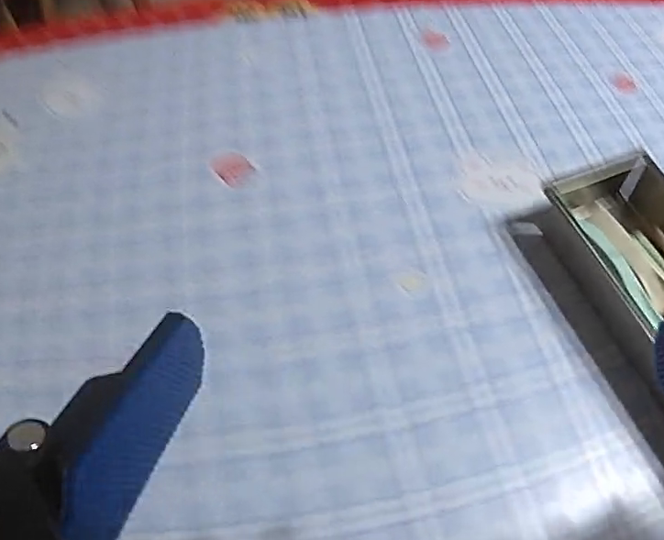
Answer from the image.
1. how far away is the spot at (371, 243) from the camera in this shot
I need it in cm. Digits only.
34.9
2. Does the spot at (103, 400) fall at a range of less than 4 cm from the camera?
No
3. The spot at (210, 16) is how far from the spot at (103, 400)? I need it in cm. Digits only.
47.1
